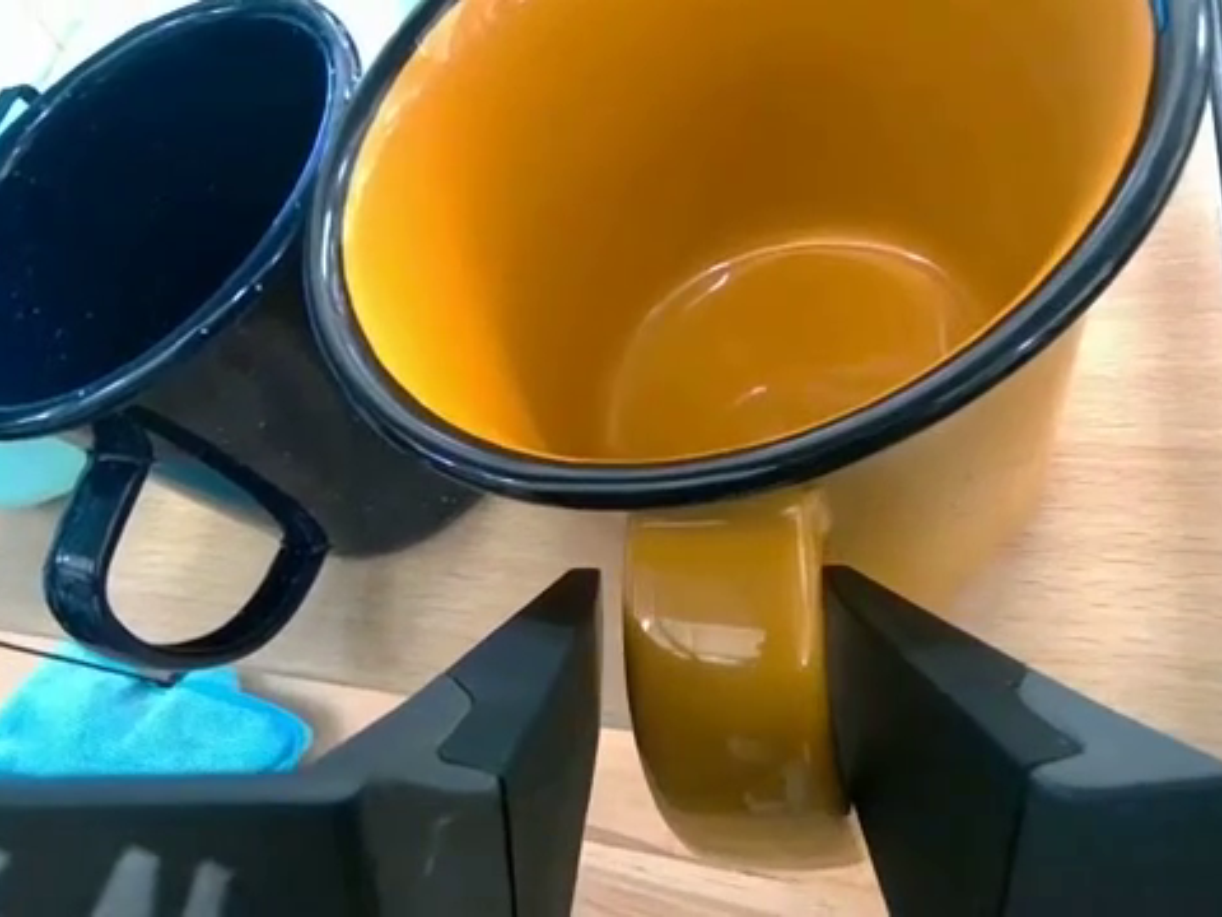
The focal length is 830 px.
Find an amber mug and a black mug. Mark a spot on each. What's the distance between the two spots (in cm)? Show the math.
Amber mug: at (729, 233), depth ≈ 16.3 cm
Black mug: at (105, 327), depth ≈ 19.1 cm
Gap in the image plane ≈ 14.3 cm
Depth gap = 19.1 − 16.3 = 2.8 cm
Total distance = √(gap in the image plane² + depth gap²) = √(14.3² + 2.8²) = 14.6 cm
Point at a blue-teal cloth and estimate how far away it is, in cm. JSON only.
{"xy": [90, 724], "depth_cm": 35.9}
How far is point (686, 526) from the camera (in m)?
0.092
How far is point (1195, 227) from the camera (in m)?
0.174
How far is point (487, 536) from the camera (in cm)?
20.0
